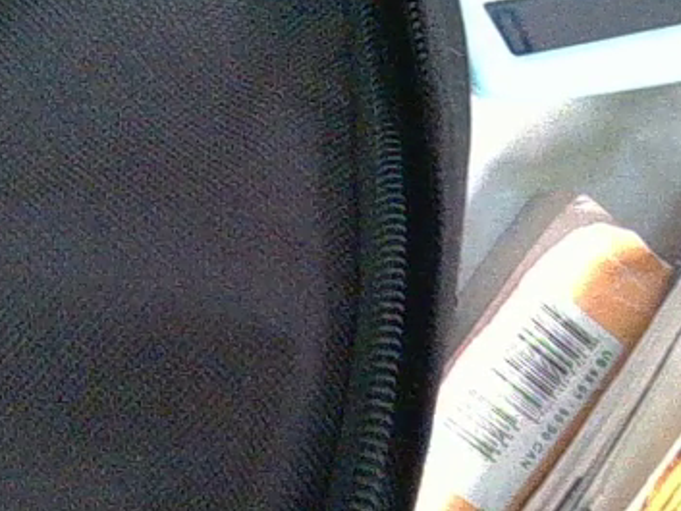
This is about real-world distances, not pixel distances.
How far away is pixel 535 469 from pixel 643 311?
49mm

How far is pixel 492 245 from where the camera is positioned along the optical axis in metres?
0.224

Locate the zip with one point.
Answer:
(379, 313)

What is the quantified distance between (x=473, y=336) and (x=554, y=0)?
8.3cm

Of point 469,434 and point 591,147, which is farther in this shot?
point 591,147

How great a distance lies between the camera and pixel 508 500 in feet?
0.666

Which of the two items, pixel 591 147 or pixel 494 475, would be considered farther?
pixel 591 147

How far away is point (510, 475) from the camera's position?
0.666 ft

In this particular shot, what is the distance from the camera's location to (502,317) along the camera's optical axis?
0.654 feet

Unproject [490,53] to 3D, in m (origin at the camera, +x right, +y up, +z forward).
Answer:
(0.034, 0.046, 0.183)

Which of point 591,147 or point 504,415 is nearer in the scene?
point 504,415

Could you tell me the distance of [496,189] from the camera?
8.83 inches

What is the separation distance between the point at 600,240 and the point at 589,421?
0.146 feet

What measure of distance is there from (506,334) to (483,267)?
0.027m

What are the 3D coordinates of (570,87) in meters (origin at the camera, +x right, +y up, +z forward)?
(0.051, 0.038, 0.183)

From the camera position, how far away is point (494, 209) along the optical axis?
0.224 m

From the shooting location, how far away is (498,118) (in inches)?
8.82

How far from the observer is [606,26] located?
19.0 centimetres
